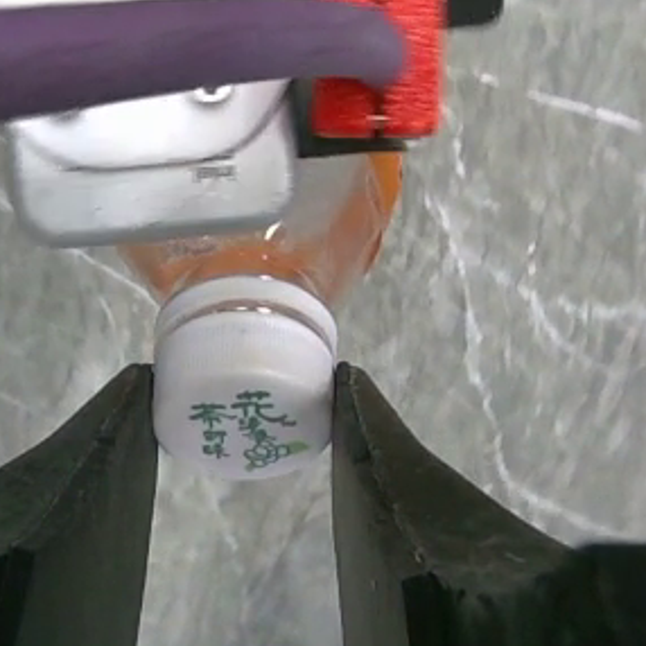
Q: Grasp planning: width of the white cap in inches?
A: 1.1
